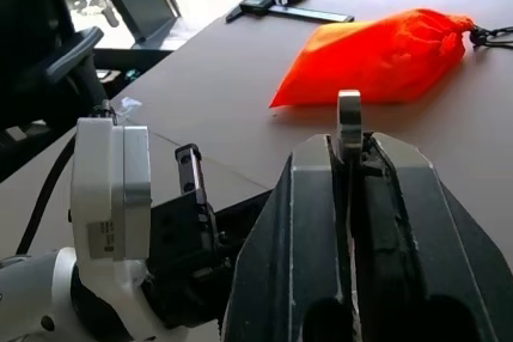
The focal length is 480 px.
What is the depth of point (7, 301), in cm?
21.4
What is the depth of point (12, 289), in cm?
21.7
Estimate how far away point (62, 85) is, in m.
1.06
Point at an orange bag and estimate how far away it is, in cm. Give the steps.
Pixel: (390, 59)
Edge pixels: (286, 76), (463, 46)
Size in pixels = √((463 - 286)² + (76 - 46)²) = 180 px
Physical size ≈ 18.3 cm
Depth = focal length × physical size / size in pixels = 480 × 18.3 / 180 = 48.8 cm
